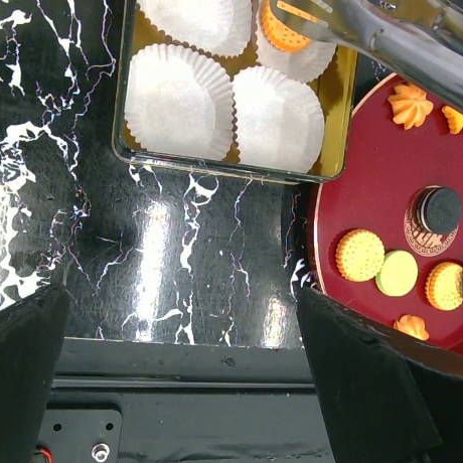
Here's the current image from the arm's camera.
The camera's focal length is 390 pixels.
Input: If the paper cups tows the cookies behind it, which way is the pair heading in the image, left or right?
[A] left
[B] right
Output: A
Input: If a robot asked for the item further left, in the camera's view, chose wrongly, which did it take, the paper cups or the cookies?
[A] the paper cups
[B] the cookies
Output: B
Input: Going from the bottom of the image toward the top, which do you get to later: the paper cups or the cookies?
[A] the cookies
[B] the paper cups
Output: B
